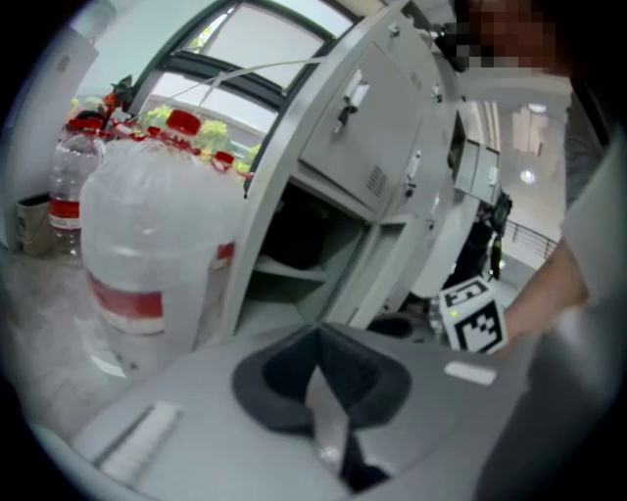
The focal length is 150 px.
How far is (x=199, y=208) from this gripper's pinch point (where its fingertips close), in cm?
25.1

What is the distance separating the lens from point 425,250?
67.4 centimetres

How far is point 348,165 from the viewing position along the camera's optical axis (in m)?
0.286

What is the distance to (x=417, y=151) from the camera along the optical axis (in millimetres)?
374

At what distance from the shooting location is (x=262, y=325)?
1.374 ft

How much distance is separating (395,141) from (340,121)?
0.640ft

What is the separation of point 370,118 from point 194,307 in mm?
583

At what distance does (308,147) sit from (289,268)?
0.303m

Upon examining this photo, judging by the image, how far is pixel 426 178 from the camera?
0.451 metres

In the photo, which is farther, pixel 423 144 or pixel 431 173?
pixel 431 173

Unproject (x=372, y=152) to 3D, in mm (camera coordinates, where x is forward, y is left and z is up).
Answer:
(301, -139, 237)

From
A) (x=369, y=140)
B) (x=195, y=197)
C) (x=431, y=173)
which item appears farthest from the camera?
(x=431, y=173)

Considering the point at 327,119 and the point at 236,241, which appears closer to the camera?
the point at 327,119

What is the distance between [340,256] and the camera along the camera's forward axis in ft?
1.537

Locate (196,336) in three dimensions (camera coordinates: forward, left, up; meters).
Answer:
(0.293, 0.311, -0.224)

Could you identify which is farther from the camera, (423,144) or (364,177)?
(423,144)

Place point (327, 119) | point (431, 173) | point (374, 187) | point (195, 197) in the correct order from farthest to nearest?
point (431, 173) > point (374, 187) > point (327, 119) > point (195, 197)

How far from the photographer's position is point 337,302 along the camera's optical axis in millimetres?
405

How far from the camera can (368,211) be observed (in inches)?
14.61

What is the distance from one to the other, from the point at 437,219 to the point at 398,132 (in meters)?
0.535

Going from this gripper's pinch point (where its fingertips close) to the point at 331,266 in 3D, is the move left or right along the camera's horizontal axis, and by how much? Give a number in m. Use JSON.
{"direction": "right", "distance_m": 0.048}

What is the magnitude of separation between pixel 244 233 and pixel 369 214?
314 millimetres

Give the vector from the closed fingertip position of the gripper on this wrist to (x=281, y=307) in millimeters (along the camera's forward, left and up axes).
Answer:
(432, 136, -167)

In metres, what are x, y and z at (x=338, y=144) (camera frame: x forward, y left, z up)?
(0.257, -0.048, 0.215)

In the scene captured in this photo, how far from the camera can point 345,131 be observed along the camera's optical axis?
0.822 feet

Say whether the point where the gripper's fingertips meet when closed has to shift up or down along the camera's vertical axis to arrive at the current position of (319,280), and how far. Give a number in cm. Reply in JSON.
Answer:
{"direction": "down", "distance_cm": 4.2}

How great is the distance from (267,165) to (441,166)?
0.713m
